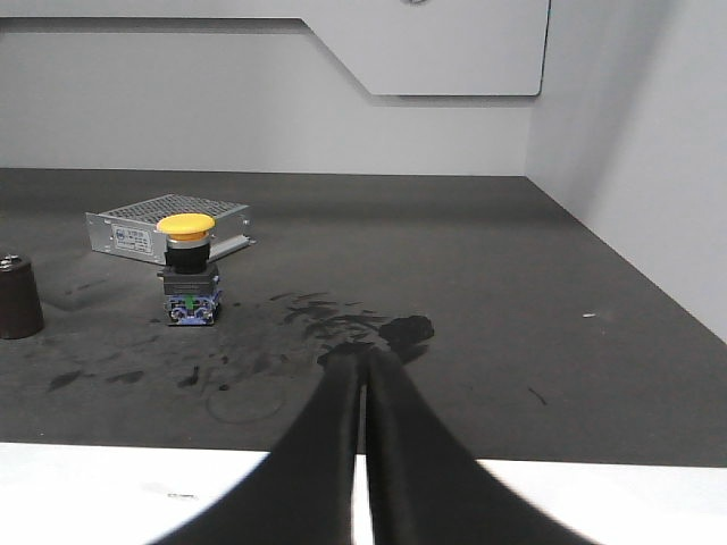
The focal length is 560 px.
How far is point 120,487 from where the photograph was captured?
22.6 cm

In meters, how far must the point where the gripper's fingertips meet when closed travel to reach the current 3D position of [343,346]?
0.265

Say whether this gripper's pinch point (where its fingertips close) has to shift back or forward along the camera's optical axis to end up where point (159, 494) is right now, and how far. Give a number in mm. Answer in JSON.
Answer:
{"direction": "forward", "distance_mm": 102}

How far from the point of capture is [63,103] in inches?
37.34

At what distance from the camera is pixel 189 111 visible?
3.096 ft

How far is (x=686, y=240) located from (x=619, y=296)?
0.066 m

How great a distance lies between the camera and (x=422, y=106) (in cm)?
92.6

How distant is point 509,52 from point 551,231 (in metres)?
0.350

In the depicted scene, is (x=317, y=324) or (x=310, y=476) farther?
(x=317, y=324)

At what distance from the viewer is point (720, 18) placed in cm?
41.3

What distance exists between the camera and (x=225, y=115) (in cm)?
94.3

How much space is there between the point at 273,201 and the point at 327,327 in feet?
1.297

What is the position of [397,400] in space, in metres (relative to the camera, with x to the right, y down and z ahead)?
(0.006, 0.025, 0.095)

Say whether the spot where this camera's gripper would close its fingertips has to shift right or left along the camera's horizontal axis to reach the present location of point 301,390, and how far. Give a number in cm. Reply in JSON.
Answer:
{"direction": "left", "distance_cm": 3.7}

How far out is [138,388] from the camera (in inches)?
13.11

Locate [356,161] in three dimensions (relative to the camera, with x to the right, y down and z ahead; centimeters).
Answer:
(-1.2, -15.9, 96.4)

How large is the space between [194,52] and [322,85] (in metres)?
0.208

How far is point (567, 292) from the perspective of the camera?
1.560ft

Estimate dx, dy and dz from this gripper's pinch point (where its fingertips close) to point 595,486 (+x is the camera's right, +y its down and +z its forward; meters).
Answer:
(0.096, 0.066, 0.113)

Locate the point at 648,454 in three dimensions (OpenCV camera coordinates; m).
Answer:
(0.142, 0.100, 0.283)

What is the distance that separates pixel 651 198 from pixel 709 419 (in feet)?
0.822

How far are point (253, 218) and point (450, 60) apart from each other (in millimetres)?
410

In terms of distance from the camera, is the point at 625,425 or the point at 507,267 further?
the point at 507,267

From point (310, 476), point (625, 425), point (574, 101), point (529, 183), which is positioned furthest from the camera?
point (529, 183)

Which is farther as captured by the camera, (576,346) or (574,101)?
(574,101)

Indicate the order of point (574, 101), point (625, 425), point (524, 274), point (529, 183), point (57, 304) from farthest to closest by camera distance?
point (529, 183) → point (574, 101) → point (524, 274) → point (57, 304) → point (625, 425)

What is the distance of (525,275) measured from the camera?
512mm
